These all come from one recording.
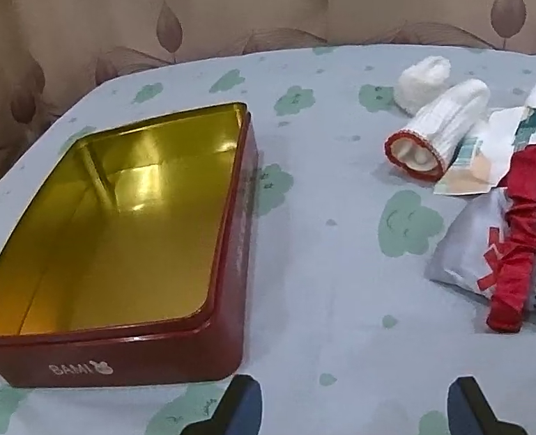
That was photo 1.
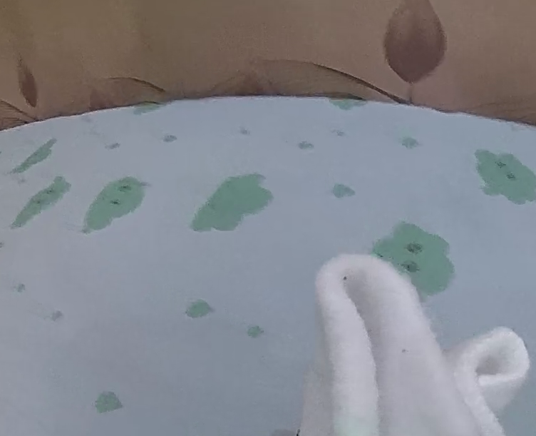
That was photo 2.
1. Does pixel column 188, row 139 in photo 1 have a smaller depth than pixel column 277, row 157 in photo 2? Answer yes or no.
no
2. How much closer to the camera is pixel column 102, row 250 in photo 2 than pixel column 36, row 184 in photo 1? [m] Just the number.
0.176
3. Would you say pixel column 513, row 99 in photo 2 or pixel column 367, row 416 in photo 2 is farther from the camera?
pixel column 513, row 99 in photo 2
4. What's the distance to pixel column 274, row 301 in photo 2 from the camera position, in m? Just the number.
0.205
